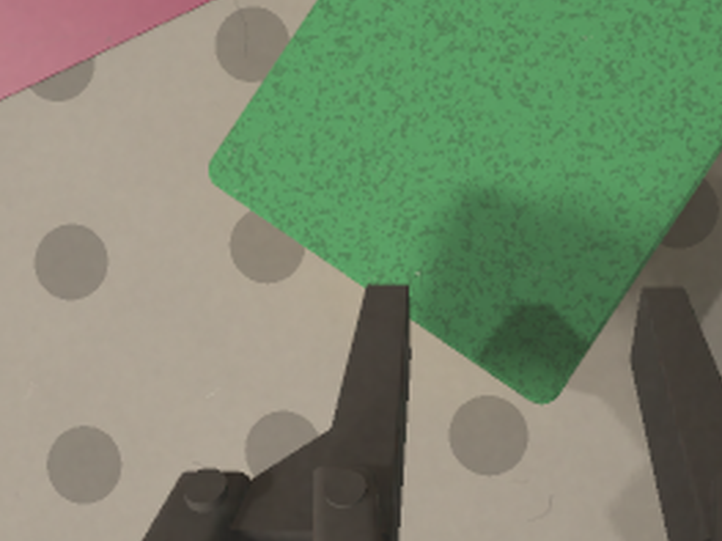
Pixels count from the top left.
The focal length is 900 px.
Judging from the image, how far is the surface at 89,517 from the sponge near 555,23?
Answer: It comes to 13.5 cm.
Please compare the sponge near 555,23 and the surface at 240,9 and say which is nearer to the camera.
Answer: Closer: the sponge near 555,23
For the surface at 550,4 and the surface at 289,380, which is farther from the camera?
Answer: The surface at 289,380 is further.
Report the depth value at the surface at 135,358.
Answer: About 19.2 cm from the camera.
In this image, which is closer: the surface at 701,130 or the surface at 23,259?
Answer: The surface at 701,130, by the look of it.
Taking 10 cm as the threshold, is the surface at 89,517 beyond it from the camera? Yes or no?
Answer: Yes.
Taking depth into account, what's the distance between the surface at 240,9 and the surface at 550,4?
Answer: About 6.8 cm.
